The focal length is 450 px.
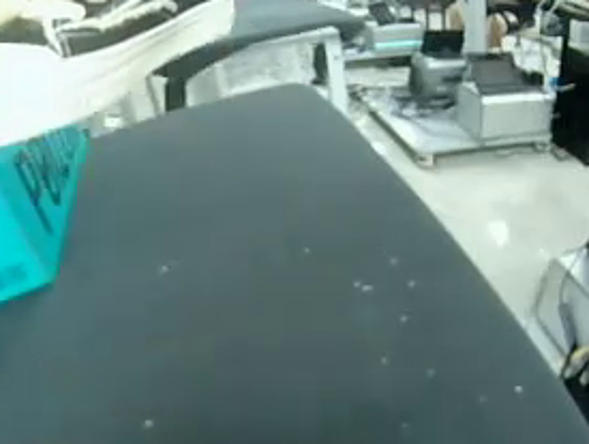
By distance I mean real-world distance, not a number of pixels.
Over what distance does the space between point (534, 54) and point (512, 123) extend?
727 mm

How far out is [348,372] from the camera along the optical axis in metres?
0.30

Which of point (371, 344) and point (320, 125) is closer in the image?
point (371, 344)

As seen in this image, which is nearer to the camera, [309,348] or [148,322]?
[309,348]

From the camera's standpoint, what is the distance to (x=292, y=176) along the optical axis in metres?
0.53

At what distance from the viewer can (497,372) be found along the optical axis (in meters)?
0.28

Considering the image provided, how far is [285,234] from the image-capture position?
44.2 cm

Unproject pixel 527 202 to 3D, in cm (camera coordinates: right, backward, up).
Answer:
(95.0, -168.6, 11.7)

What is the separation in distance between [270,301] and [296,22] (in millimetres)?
1247

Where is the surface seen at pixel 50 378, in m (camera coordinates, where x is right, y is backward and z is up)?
(-0.207, -0.327, -0.125)

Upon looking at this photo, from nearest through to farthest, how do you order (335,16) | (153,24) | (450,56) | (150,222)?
(153,24), (150,222), (335,16), (450,56)

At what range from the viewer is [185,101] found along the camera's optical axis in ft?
4.62

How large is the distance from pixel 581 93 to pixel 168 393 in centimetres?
222.8

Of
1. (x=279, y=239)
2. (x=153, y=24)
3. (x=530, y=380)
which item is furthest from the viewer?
(x=279, y=239)

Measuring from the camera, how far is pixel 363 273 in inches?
15.11

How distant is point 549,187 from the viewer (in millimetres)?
1766

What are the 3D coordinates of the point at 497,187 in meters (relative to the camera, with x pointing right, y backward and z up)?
(0.857, -1.790, 0.175)

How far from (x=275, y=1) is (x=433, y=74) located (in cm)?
89.6

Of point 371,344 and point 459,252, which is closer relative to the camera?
point 371,344

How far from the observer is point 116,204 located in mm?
542

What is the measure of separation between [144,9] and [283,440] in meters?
0.27

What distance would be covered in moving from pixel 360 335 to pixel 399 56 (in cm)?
324.2

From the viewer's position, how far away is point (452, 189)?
180.2 cm
